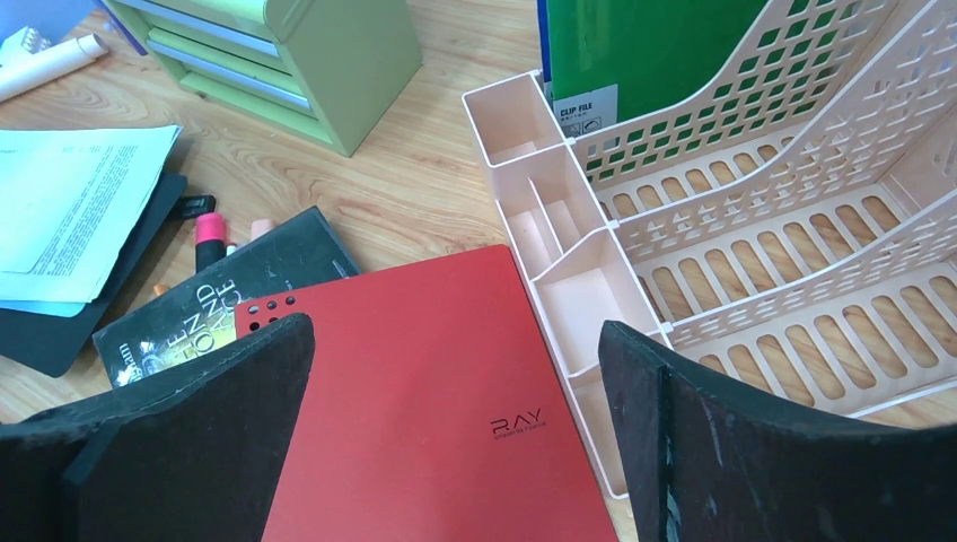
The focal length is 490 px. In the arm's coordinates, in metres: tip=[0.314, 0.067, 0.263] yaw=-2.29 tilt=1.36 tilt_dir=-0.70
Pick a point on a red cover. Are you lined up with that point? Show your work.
Red cover: at (437, 456)
Where the gripper would land, going straight down: (503, 438)
Offset right in the picture: about -0.047 m
Offset up in the picture: about -0.013 m
Picture right, in the arm's axes = (cos(yaw), sin(yaw)) = (cos(-2.29), sin(-2.29)) = (-0.659, -0.752)
Picture up, in the arm's axes = (-sin(yaw), cos(yaw)) = (0.752, -0.659)
Move = offset right * picture right + offset up * picture up = -0.047 * (-0.659, -0.752) + (-0.013) * (0.752, -0.659) = (0.021, 0.044) m
Goal = tip + move = (0.314, 0.067) + (0.021, 0.044) = (0.335, 0.111) m
Distance to move = sqrt(0.021^2 + 0.044^2) = 0.049 m
Lined up (within 0.02 m)? 0.049 >= 0.02, so no
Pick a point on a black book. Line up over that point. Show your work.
Black book: at (181, 326)
Where the gripper would land, going straight down: (503, 438)
Offset right in the picture: about -0.270 m
Offset up in the picture: about 0.092 m
Picture right, in the arm's axes = (cos(yaw), sin(yaw)) = (cos(-2.29), sin(-2.29)) = (-0.659, -0.752)
Picture up, in the arm's axes = (-sin(yaw), cos(yaw)) = (0.752, -0.659)
Move = offset right * picture right + offset up * picture up = -0.270 * (-0.659, -0.752) + 0.092 * (0.752, -0.659) = (0.247, 0.142) m
Goal = tip + move = (0.314, 0.067) + (0.247, 0.142) = (0.561, 0.209) m
Distance to move = sqrt(0.247^2 + 0.142^2) = 0.285 m
Lined up before the move (within 0.02 m)? 0.285 >= 0.02, so no
